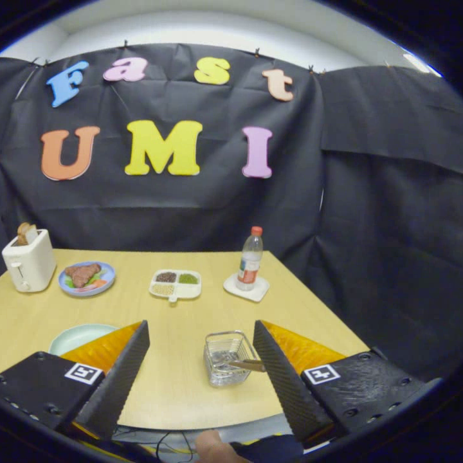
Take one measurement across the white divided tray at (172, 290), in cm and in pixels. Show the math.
Physical size ≈ 15.9 cm
Edges: (149, 285), (200, 285)
Size in pixels = 200 - 149 = 51 px
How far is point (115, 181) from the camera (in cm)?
85.9
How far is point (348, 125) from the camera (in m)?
0.716
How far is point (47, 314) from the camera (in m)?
0.389
